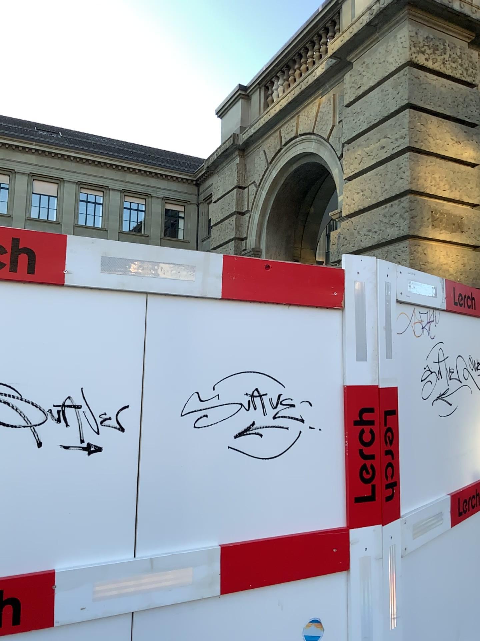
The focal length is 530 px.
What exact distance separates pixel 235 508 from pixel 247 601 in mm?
288

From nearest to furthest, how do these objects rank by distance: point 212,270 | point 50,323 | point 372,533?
point 50,323
point 212,270
point 372,533

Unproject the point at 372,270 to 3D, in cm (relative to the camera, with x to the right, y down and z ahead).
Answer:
(54, -17, 213)

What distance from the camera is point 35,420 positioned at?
1511 millimetres

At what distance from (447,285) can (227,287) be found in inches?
49.9

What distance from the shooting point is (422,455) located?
8.04ft

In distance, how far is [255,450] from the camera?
1805mm

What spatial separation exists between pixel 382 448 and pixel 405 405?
0.24 m

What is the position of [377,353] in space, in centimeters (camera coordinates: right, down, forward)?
(56, 16, 215)

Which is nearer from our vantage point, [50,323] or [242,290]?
[50,323]

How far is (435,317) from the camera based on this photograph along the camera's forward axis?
8.25 feet

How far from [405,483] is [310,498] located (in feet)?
1.99

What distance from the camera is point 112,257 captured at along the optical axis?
1607 millimetres

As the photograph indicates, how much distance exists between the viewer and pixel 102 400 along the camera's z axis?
1.62 metres

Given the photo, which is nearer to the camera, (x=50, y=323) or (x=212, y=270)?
(x=50, y=323)

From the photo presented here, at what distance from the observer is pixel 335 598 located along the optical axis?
185cm

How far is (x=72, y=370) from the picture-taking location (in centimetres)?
157

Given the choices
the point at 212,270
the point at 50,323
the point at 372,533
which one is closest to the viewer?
the point at 50,323

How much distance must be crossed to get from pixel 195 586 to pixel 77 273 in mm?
1060

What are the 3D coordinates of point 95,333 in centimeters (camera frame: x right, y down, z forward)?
(-43, 6, 160)

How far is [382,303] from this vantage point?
2162 mm

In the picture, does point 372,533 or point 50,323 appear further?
point 372,533

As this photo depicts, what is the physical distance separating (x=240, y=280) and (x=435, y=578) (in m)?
1.64
